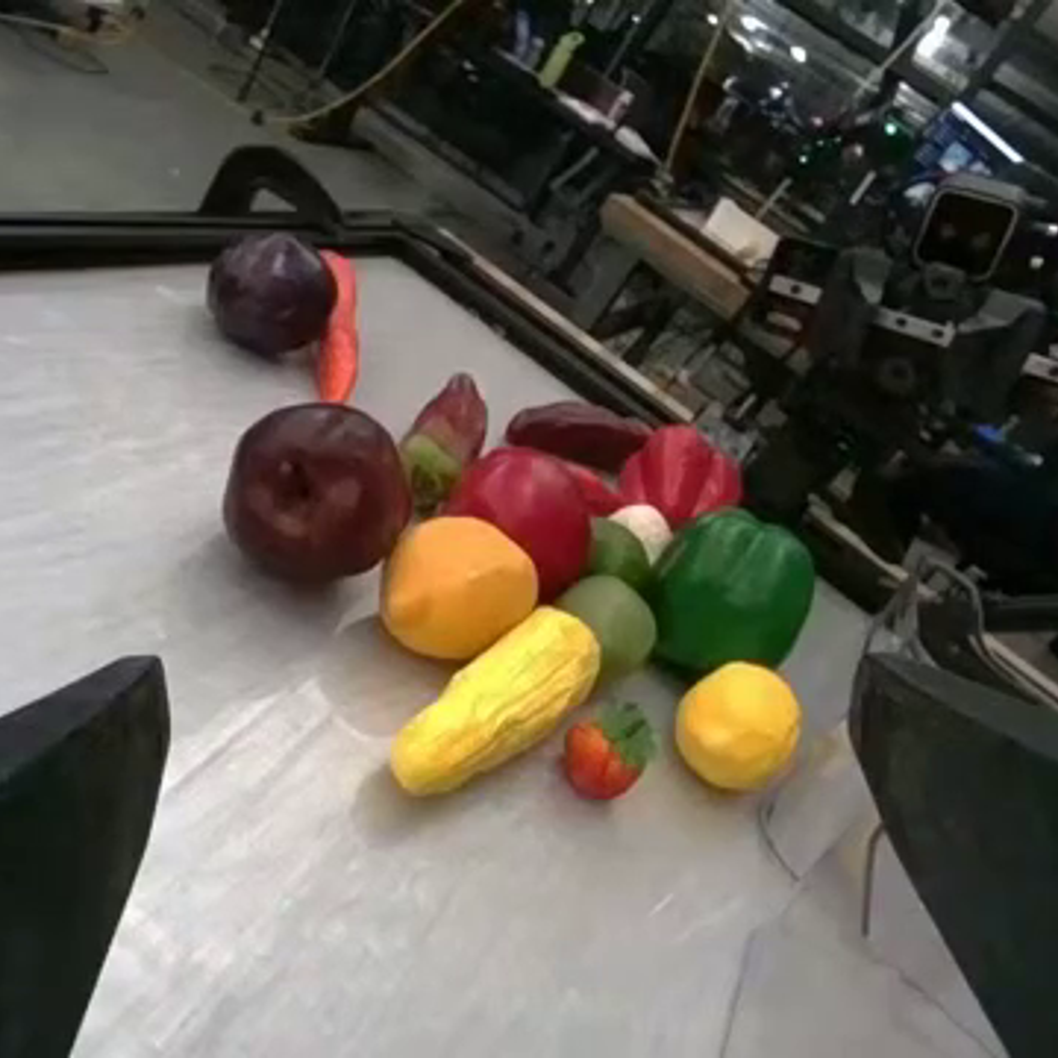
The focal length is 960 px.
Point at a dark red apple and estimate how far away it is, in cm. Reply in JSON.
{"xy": [315, 489], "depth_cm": 33.6}
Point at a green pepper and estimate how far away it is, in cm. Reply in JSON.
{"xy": [730, 586], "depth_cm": 43.6}
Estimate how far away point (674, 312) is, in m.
2.704
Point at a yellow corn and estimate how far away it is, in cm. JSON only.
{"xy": [495, 700], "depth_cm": 32.3}
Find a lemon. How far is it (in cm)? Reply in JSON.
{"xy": [736, 724], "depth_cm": 38.9}
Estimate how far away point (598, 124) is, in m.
4.361
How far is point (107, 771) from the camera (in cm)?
9.2
